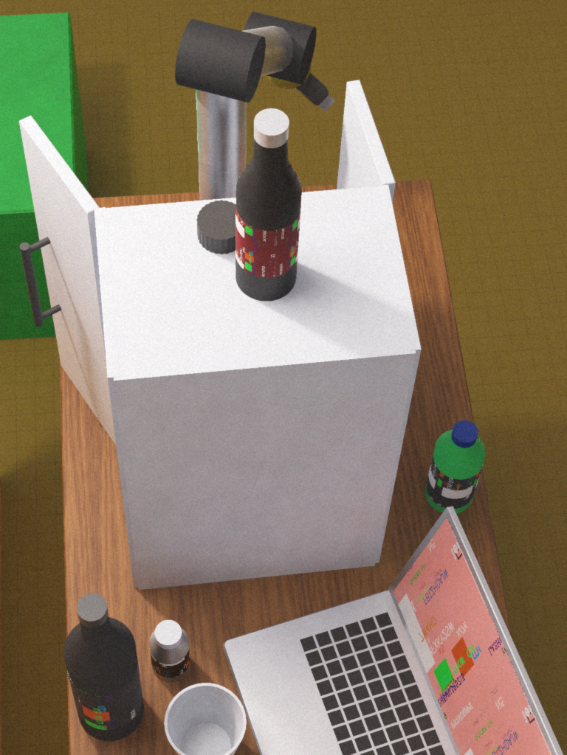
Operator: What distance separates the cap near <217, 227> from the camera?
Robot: Around 5.1 ft.
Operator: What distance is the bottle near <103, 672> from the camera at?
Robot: That's 5.4 ft.
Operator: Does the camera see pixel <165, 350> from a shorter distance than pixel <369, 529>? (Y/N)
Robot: Y
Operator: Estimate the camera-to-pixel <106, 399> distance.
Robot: 6.3 ft or so.
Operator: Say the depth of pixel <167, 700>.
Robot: 6.0 ft from the camera.
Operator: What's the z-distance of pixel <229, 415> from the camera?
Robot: It's roughly 5.1 ft from the lens.
